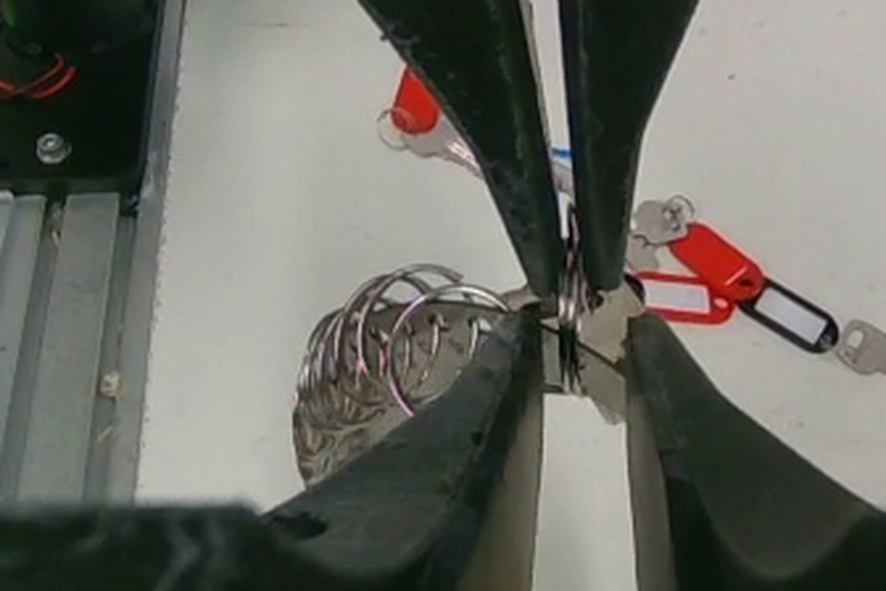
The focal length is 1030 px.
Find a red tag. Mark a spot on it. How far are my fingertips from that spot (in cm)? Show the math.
Where the fingertips would meet: at (584, 335), depth ≈ 14.9 cm
Red tag: at (705, 251), depth ≈ 45.5 cm
Forward = object depth - fingertip depth = 45.5 - 14.9 = 30.6 cm
Right of the fingertips ≈ 5.0 cm
Down from the fingertips ≈ 0.0 cm
Total distance = √(forward² + right² + down²) = √(30.6² + 5.0² + 0.0²) = 31.0 cm
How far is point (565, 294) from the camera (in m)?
0.151
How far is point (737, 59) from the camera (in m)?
0.542
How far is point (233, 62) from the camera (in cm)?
49.2
